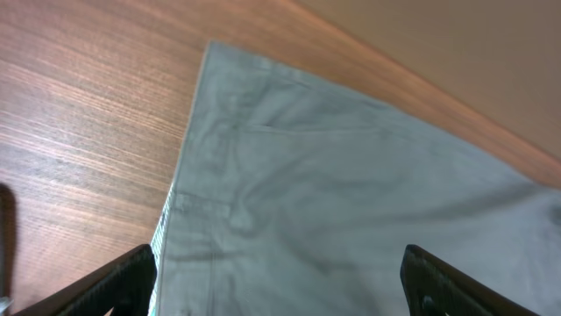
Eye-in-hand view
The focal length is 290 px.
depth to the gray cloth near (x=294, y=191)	0.25 m
